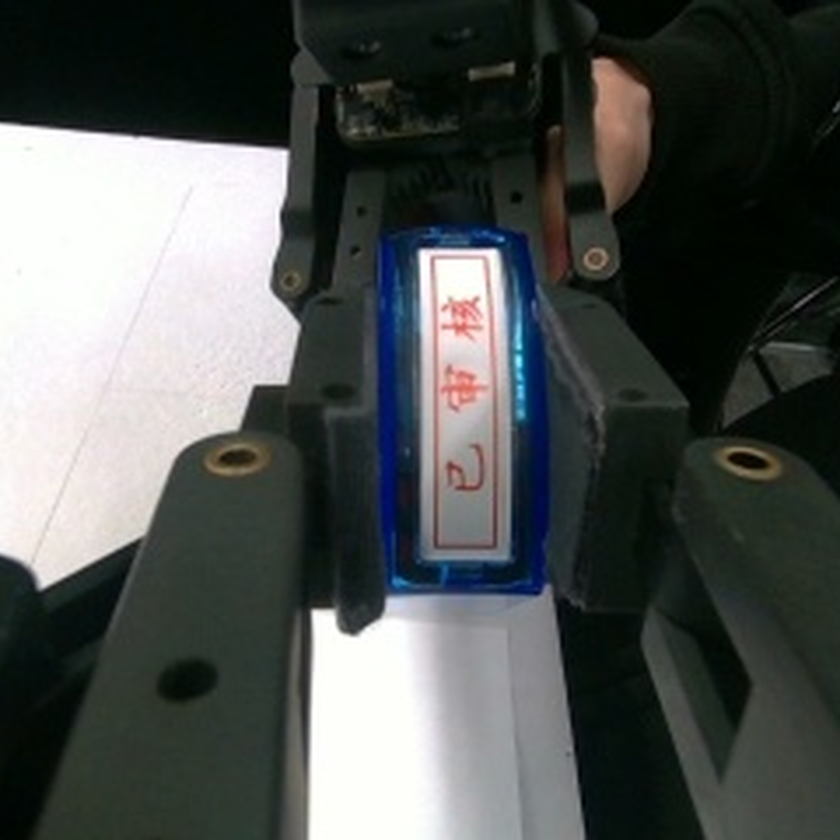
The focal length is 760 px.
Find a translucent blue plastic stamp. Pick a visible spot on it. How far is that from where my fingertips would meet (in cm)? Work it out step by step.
Where the fingertips would meet: at (432, 387), depth ≈ 10.8 cm
Translucent blue plastic stamp: at (463, 418), depth ≈ 11.4 cm
Ahead = object depth - fingertip depth = 11.4 - 10.8 = 0.6 cm
Right of the fingertips ≈ 0.5 cm
Down from the fingertips ≈ 0.4 cm
Straight-line distance = √(ahead² + right² + down²) = √(0.6² + 0.5² + 0.4²) = 0.9 cm
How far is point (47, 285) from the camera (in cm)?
39.9
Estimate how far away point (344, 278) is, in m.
0.177
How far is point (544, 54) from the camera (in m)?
0.170
